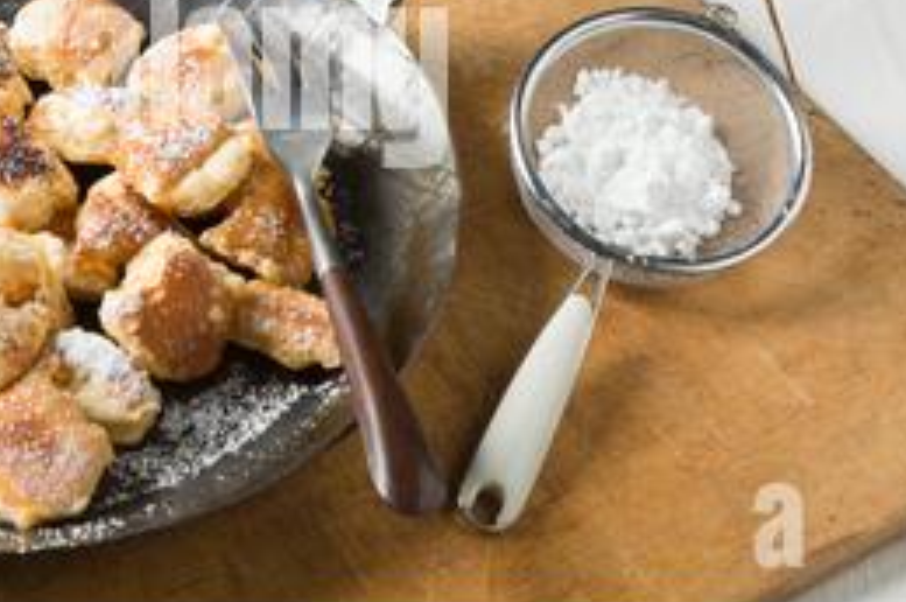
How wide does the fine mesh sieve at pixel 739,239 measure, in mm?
73
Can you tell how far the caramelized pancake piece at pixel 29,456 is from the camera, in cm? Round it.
71
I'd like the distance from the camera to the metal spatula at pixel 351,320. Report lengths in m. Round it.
0.72
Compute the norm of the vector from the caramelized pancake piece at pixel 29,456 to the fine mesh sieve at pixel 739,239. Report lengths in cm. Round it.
22
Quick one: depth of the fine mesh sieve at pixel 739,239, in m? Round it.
0.81
